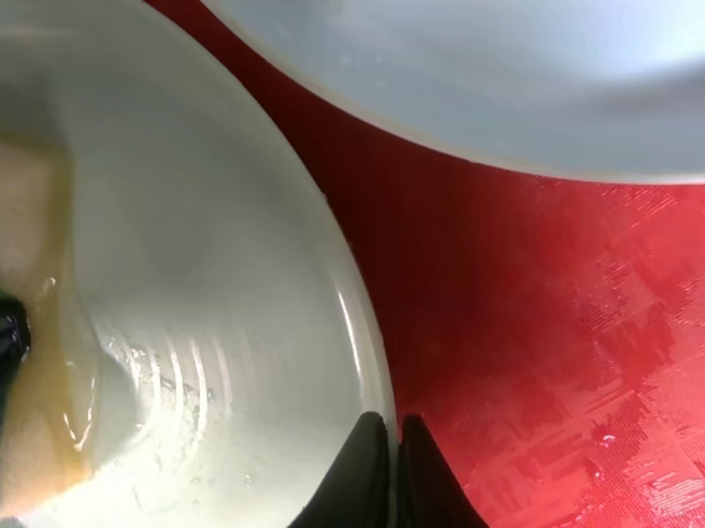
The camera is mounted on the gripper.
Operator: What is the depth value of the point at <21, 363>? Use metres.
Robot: About 0.133m
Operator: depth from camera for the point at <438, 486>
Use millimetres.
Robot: About 63mm
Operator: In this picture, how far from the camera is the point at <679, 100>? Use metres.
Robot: About 0.072m
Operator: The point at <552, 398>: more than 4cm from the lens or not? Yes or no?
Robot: Yes
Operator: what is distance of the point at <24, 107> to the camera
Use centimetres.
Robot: About 12.5cm
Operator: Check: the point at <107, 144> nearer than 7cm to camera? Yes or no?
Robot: No
